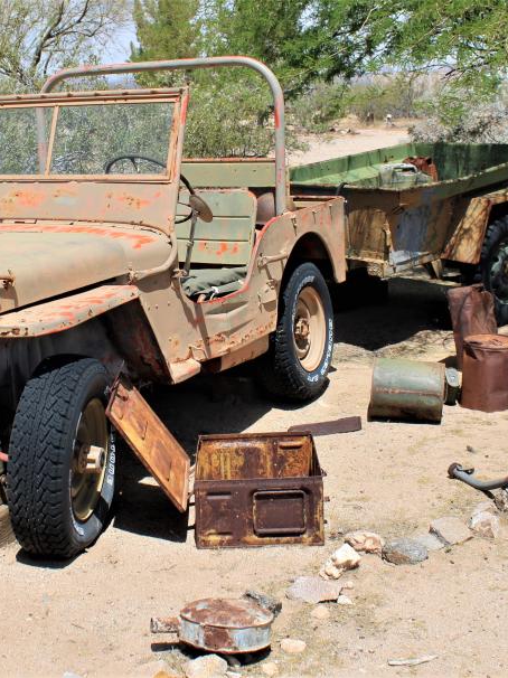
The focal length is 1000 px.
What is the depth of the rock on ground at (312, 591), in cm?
403.1
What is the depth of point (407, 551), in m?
4.297
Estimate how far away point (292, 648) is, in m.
3.650
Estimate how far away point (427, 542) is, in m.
4.426
